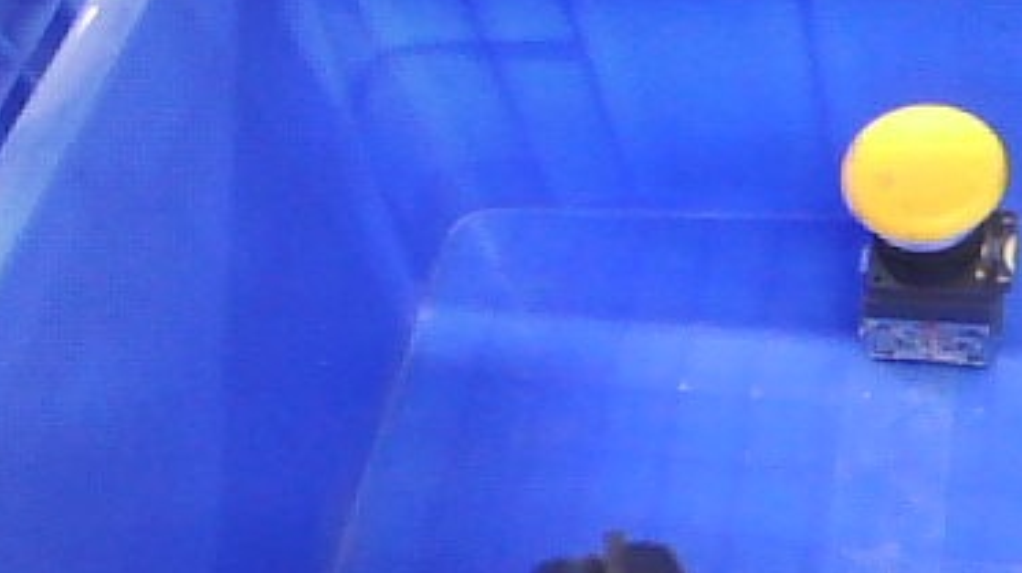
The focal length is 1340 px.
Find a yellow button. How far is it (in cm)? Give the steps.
Pixel: (927, 168)
Opposite edges: (842, 176), (1006, 176)
Size in the image = 1006 − 842 = 164 px
Physical size ≈ 3.7 cm
Depth = focal length × physical size / size in the image = 1340 × 3.7 / 164 = 30.2 cm
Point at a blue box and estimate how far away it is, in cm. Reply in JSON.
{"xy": [404, 256], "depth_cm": 40.5}
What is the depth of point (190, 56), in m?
0.30
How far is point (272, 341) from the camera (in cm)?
33.6
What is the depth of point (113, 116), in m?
0.28
